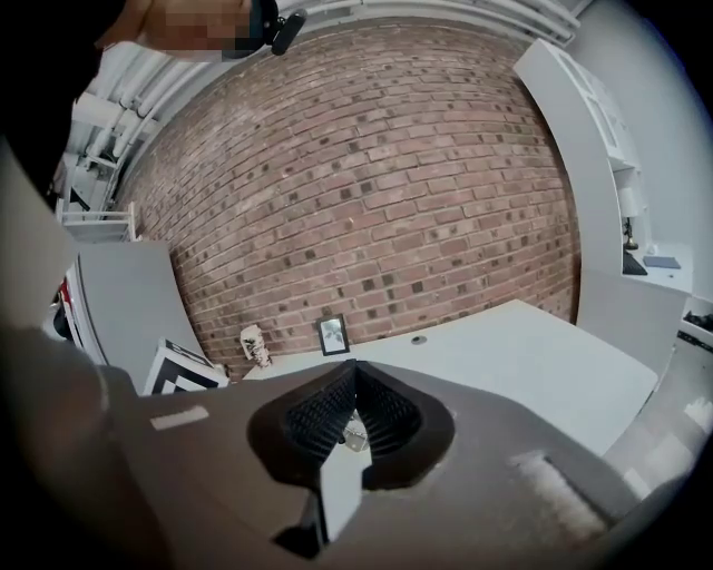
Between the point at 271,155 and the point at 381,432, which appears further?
the point at 271,155

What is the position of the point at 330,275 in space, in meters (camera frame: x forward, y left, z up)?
(0.633, 0.097, 0.019)

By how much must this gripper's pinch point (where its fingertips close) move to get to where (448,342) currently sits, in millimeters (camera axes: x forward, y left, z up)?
(389, -310, -150)

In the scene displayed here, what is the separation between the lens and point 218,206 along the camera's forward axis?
61.6 cm

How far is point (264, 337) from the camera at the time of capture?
0.719 metres

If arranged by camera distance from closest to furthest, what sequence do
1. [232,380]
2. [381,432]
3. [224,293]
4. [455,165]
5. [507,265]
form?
[381,432] < [455,165] < [507,265] < [224,293] < [232,380]

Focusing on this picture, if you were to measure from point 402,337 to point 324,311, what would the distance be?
323 mm

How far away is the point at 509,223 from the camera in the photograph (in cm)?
53.0

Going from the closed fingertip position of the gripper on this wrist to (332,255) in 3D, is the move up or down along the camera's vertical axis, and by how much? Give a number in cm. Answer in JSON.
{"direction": "up", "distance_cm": 14.6}

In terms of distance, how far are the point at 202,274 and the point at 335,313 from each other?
2.388 feet

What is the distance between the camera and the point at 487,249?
561mm

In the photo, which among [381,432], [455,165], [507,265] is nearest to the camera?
[381,432]

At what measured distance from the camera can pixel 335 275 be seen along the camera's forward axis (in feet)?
2.070

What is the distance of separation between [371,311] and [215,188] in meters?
0.910

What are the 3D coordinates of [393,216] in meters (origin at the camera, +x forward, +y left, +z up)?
(0.572, -0.135, 0.228)

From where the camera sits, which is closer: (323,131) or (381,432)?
(381,432)

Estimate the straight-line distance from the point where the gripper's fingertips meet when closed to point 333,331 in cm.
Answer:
56.3

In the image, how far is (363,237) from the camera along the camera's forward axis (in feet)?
1.954

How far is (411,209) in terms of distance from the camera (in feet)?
1.842

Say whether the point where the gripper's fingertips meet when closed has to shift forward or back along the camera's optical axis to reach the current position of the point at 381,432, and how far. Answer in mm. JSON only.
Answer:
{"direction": "back", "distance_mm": 32}

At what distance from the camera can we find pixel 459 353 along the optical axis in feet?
1.409

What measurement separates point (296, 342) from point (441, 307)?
24.78 inches

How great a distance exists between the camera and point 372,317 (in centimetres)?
65.1

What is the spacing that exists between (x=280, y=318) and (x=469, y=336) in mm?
734

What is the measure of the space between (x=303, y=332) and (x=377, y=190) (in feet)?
2.084

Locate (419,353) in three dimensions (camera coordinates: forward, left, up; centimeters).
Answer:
(49.6, -20.3, -23.3)
